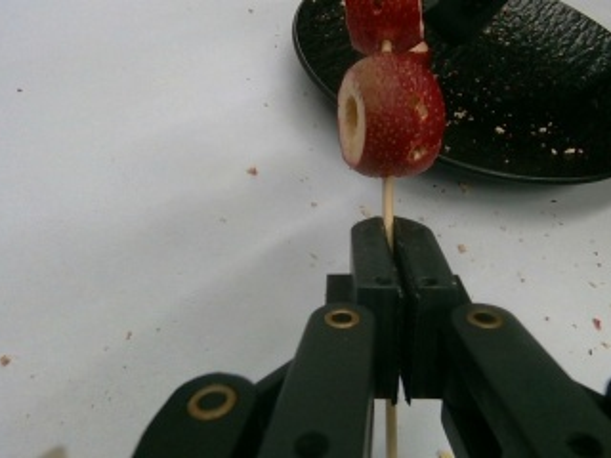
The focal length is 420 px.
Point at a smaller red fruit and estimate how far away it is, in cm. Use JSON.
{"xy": [390, 94], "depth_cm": 7.7}
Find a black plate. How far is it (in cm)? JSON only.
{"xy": [556, 105], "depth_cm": 23.0}
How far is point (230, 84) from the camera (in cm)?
21.9
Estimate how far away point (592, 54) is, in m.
0.258
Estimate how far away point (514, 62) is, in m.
0.255
